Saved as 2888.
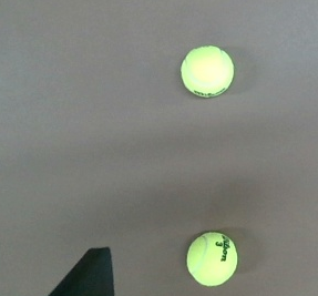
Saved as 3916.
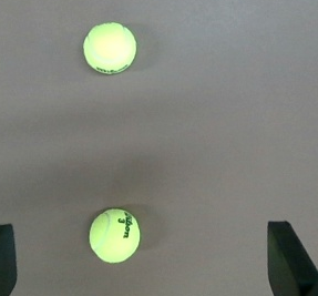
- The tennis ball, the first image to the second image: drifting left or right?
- left
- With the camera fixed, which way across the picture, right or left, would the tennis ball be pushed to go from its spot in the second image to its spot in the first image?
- right
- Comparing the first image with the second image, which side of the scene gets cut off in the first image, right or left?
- right
